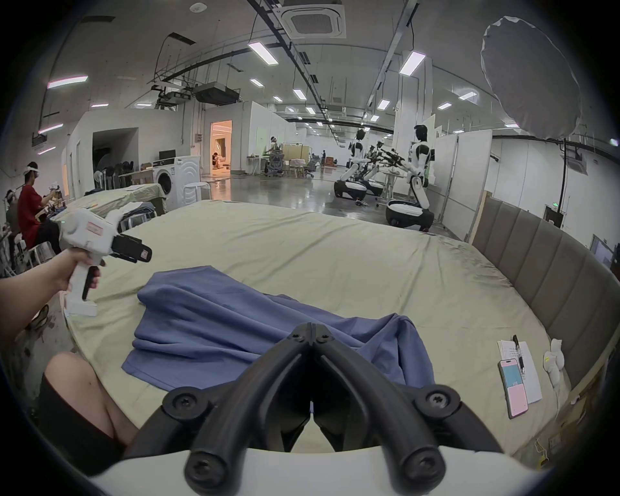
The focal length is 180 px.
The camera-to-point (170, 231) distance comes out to 0.7 m.
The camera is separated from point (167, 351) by 0.2 m.
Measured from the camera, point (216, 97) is 4.7 m away.
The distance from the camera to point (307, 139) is 7.4 m.
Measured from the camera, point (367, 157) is 3.5 m away.
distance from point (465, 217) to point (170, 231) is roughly 3.3 m
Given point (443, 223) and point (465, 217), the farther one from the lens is point (443, 223).
